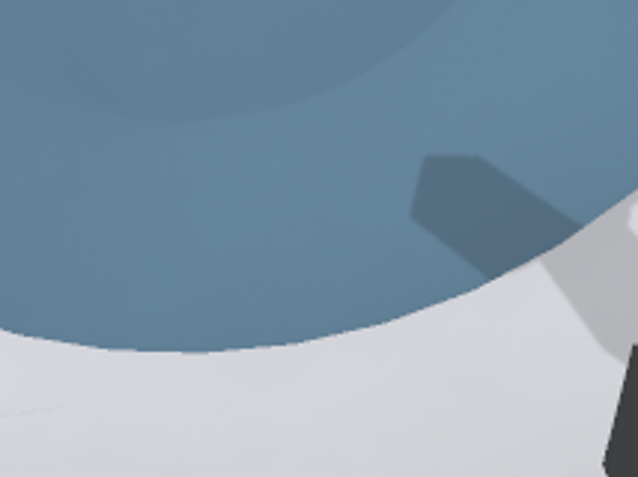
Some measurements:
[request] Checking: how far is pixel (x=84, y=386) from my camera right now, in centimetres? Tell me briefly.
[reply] From where the picture was taken, pixel (x=84, y=386) is about 27.6cm away.
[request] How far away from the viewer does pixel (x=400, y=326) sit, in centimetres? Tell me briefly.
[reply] The z-distance from the camera to pixel (x=400, y=326) is 27.4cm.
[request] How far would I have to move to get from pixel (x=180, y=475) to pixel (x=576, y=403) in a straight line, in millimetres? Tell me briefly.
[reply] The estimated distance from pixel (x=576, y=403) to pixel (x=180, y=475) is 92mm.
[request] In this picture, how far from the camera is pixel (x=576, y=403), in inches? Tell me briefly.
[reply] From the lens, pixel (x=576, y=403) is about 11.5in away.
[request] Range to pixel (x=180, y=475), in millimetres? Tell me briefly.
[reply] Measured from the camera, pixel (x=180, y=475) is 297mm away.
